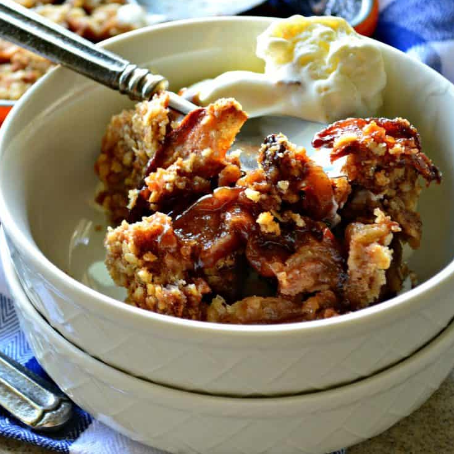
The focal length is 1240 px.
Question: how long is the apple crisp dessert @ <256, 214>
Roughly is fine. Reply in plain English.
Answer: Probably 4 inches.

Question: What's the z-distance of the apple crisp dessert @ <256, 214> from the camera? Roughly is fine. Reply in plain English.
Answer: It's roughly 15 inches from the lens.

